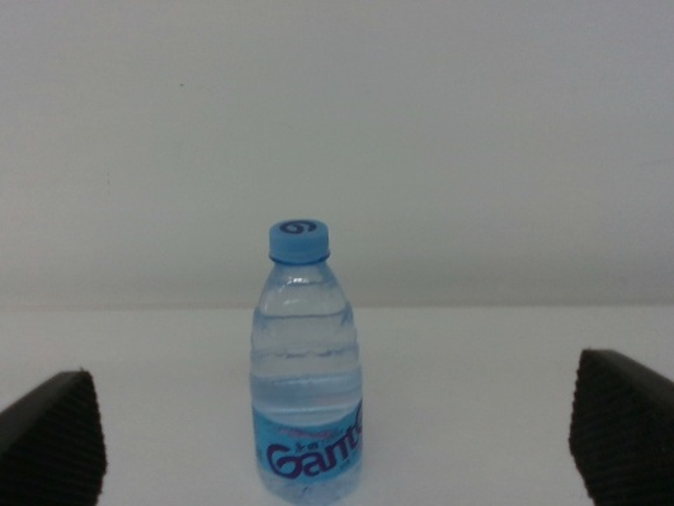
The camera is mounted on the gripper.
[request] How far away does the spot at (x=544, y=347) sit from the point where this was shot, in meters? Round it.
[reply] It's roughly 0.55 m from the lens.
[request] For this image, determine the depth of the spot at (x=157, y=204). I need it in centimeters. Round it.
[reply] I'd estimate 63 cm.
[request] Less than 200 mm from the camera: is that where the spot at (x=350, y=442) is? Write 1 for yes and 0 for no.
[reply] 0
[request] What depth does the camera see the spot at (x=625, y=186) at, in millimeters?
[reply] That's 624 mm.
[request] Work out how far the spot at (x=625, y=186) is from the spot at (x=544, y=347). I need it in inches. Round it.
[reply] I'd say 8 in.
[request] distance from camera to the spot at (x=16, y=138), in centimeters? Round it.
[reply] Roughly 59 cm.
